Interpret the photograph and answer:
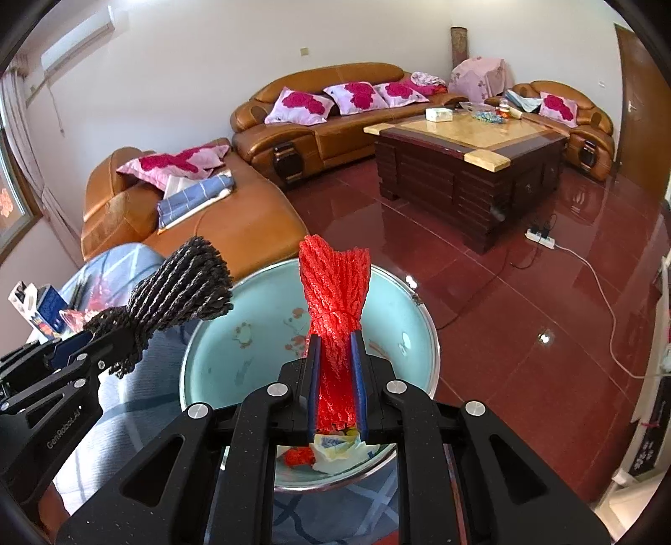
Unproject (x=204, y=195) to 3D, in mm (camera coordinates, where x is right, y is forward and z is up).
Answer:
(-547, 981, 344)

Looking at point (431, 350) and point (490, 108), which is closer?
point (431, 350)

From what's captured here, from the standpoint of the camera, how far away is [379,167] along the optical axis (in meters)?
1.359

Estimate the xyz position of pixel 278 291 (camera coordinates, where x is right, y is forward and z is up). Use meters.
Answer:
(-0.060, 0.286, -0.018)

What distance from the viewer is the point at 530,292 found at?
32.58 inches

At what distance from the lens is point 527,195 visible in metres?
0.998

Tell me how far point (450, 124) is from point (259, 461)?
4.949 ft

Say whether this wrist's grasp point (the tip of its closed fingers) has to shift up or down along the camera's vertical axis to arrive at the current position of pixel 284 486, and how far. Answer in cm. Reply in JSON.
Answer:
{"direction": "down", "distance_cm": 9.7}

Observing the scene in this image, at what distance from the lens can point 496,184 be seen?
784 millimetres

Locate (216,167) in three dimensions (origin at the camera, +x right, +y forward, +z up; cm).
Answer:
(-78.5, 152.1, 72.9)

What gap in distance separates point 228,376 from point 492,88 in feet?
12.517

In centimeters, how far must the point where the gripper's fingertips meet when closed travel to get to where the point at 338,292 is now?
2.9

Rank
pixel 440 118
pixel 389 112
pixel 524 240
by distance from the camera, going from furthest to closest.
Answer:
1. pixel 389 112
2. pixel 440 118
3. pixel 524 240

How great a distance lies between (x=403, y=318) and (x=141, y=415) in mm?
264

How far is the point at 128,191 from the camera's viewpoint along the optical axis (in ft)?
3.161

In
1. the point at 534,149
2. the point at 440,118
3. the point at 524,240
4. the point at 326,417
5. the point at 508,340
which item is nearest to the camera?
the point at 326,417

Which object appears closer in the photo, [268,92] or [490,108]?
[490,108]

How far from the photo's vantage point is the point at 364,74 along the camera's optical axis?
2.036 metres

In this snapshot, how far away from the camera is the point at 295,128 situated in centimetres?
159.7

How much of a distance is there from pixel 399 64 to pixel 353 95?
4.611 feet

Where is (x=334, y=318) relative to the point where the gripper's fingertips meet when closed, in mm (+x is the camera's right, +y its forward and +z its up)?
(0, 0, 15)

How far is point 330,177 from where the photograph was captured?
1.843 metres

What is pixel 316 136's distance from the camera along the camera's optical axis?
1.640m

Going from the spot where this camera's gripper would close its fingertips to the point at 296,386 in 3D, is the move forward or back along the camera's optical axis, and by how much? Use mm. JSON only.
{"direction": "back", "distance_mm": 46}

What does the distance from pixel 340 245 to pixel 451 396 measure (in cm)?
86.5

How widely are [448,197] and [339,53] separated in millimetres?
2382

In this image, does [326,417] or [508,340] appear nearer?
[326,417]
